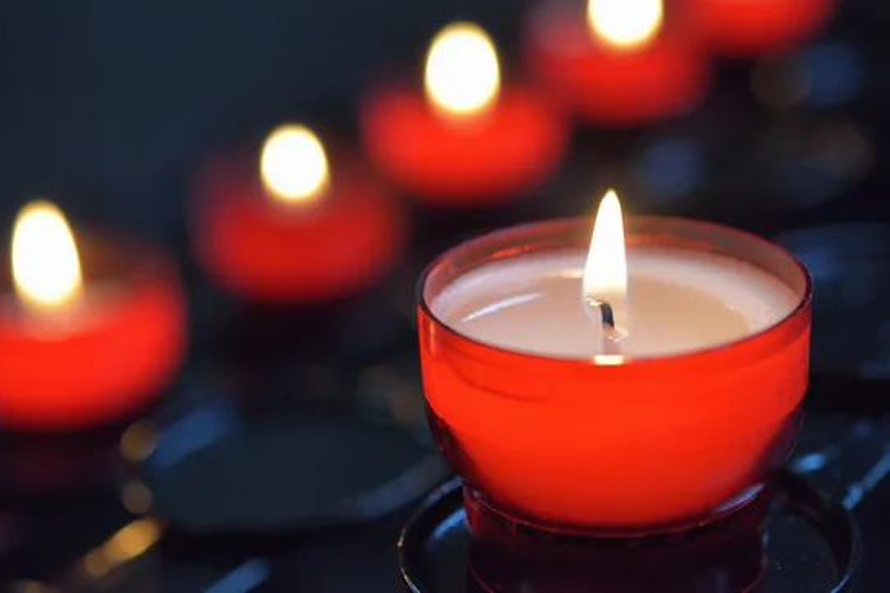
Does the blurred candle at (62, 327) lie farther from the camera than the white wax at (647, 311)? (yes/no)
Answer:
yes
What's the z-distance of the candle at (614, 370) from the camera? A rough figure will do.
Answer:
~0.32 meters
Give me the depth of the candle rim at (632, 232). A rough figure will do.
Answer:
~0.37 meters
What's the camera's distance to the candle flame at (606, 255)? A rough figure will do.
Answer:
~0.34 meters
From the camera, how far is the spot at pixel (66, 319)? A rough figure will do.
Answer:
~0.51 meters
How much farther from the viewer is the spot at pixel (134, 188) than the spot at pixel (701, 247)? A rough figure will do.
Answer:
~0.32 meters
